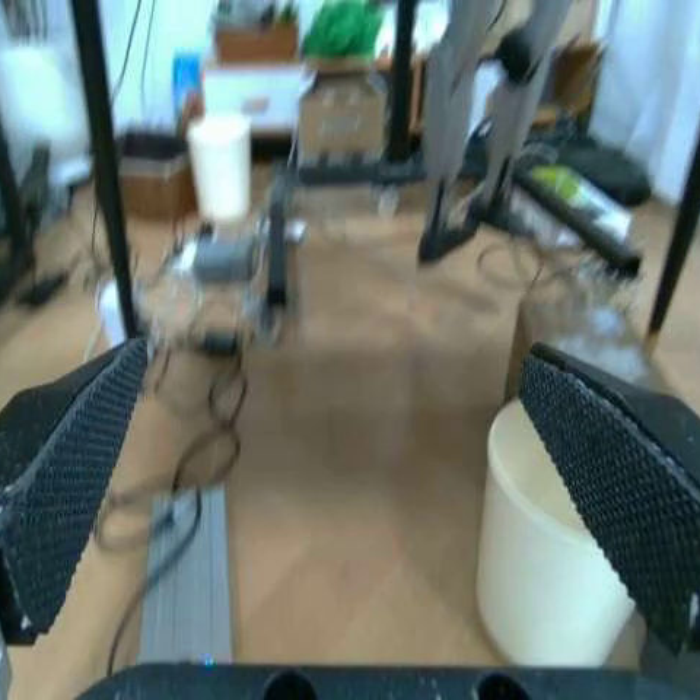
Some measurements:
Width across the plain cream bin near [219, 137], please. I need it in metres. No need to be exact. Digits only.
0.2
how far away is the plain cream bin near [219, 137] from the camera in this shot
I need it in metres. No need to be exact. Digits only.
1.7
